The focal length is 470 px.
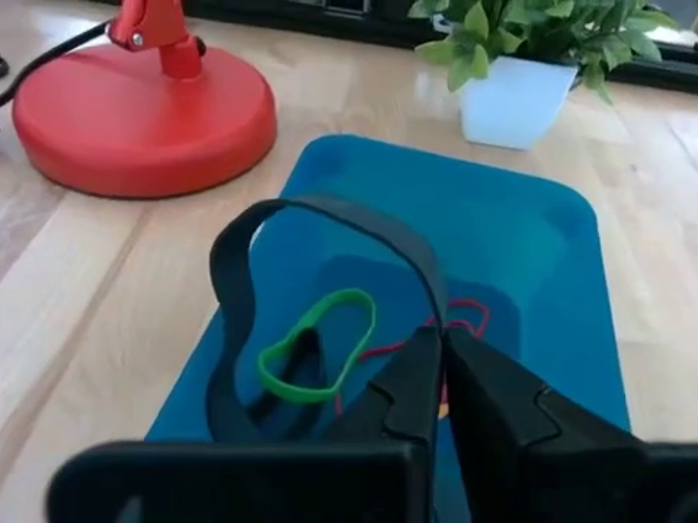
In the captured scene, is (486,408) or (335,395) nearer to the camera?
(486,408)

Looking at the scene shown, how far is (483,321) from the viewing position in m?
0.229

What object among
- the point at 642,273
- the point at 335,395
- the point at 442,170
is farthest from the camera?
the point at 642,273

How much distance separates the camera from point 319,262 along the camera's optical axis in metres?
0.247

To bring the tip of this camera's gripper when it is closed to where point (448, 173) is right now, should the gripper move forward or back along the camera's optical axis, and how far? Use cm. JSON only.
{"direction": "forward", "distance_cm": 10.5}

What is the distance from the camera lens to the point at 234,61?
0.333 metres

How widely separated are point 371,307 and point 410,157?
7.2cm

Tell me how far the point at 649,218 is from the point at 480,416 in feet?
0.958

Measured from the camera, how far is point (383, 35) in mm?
434

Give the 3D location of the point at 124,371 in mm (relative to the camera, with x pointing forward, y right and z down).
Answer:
(203, -92, 45)

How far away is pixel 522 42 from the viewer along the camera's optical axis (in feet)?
0.887

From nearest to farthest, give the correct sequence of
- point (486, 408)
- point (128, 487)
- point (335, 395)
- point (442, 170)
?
point (128, 487), point (486, 408), point (335, 395), point (442, 170)

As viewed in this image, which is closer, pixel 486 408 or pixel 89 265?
pixel 486 408

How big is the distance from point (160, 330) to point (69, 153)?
0.382 ft

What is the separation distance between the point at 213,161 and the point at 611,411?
23.2cm

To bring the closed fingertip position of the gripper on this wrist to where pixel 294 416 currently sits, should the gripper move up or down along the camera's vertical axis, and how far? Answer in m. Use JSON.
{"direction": "down", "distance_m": 0.039}

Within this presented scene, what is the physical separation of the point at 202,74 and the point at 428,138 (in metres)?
0.157

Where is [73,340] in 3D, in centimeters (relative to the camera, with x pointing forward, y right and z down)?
(21.1, -11.7, 3.4)

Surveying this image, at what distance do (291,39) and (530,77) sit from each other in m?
0.234

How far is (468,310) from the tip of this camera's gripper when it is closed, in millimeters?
134

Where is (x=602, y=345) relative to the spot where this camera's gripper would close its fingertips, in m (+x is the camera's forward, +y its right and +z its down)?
(0.044, 0.065, 0.009)

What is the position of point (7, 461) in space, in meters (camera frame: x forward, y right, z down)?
(0.177, -0.120, 0.071)

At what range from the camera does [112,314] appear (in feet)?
0.725

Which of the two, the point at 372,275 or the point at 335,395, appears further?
the point at 372,275

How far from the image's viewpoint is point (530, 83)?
0.288m

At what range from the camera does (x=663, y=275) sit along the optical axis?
263 mm

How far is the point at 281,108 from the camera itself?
35.0 centimetres
